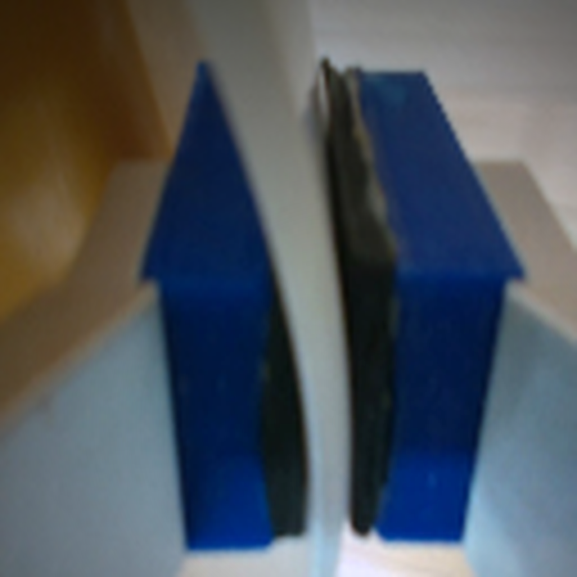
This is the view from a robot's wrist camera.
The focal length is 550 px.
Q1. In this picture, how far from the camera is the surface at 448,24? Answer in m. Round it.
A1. Somewhere near 0.24 m.

